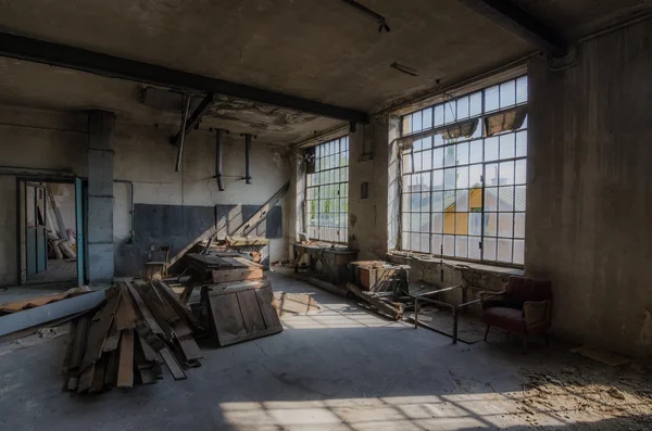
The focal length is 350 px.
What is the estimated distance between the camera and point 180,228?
8.85m

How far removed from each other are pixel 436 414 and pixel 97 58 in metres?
5.78

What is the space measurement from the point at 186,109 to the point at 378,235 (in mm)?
4364

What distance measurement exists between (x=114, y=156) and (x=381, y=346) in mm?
7329

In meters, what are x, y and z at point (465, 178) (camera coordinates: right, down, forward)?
(2.34, -0.62, 5.81)

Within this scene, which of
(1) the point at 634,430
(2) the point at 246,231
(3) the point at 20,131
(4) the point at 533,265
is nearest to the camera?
(1) the point at 634,430

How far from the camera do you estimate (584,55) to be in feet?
13.6

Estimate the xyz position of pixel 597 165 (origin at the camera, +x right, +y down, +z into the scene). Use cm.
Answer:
(315, -58, 403)

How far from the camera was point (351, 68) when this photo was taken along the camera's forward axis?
5.30 metres

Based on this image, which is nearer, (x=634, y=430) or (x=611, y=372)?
(x=634, y=430)

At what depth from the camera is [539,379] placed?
3367 millimetres

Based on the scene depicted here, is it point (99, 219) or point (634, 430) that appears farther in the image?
point (99, 219)

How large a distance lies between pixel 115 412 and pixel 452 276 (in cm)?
478

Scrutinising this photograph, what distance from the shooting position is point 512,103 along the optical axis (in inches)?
203

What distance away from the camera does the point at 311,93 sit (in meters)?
6.36

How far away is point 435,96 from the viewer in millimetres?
6039

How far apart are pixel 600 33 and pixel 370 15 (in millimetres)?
2676

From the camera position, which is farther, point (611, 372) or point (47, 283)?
point (47, 283)

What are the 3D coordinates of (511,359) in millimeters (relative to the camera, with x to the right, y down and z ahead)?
(2032, 1585, 3803)

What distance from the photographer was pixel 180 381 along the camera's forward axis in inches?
131

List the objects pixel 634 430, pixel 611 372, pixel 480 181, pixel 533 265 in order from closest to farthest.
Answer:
pixel 634 430
pixel 611 372
pixel 533 265
pixel 480 181

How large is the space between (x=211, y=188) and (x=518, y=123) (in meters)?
7.26

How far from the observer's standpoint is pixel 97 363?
10.9 ft
